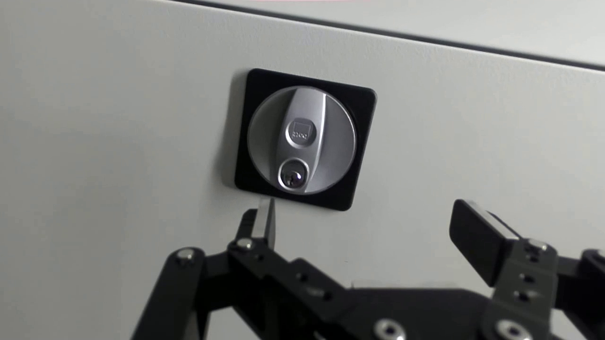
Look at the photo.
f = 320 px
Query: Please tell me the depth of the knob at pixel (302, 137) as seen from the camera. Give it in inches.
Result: 8.9 in
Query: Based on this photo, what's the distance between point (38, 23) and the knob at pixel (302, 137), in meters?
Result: 0.219 m
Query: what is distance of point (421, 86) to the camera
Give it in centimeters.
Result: 22.4 cm
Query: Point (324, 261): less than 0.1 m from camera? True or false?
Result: False
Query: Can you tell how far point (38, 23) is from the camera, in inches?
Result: 9.6 in
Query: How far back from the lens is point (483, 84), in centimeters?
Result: 21.9 cm
